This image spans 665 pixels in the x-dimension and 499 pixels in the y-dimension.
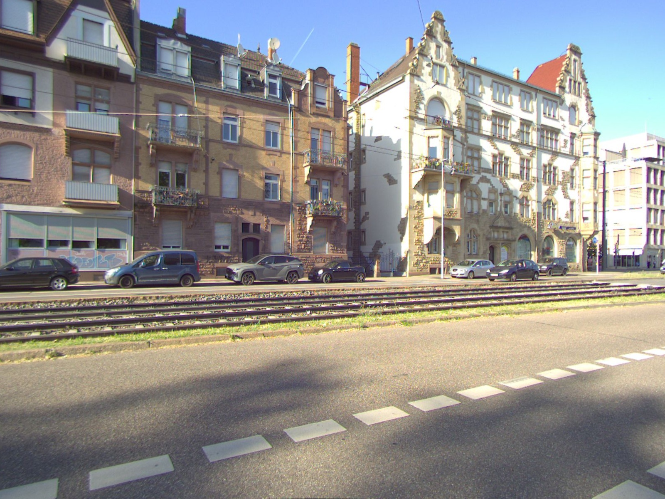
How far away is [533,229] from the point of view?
43.4 meters

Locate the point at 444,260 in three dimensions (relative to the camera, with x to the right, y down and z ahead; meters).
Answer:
(9.85, 0.91, 36.21)

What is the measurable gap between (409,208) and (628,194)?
70.0 m

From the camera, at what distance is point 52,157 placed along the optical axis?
21.2 meters

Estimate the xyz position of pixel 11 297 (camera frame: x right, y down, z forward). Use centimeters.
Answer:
(-1041, 149, 1294)

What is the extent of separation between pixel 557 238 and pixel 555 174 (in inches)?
265

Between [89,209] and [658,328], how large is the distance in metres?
24.5

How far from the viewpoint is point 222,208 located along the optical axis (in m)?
26.0

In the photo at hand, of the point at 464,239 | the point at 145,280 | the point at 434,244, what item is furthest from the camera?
the point at 464,239

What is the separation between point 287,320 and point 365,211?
31.2m

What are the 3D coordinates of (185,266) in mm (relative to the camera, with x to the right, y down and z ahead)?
(-7320, 833, 20146)

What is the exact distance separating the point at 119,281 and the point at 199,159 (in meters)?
9.53

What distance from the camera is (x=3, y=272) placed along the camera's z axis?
16.5m

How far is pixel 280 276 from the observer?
909 inches

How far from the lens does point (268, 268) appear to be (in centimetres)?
2265

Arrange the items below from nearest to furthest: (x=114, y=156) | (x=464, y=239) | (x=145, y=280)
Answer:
1. (x=145, y=280)
2. (x=114, y=156)
3. (x=464, y=239)

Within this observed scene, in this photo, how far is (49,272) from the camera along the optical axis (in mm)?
17289

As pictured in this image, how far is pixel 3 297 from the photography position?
12844 mm

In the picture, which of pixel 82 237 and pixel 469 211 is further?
pixel 469 211

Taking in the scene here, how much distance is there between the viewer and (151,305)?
40.1 ft

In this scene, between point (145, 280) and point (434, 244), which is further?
point (434, 244)

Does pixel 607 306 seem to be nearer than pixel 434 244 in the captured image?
Yes

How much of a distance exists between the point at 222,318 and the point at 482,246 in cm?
3384
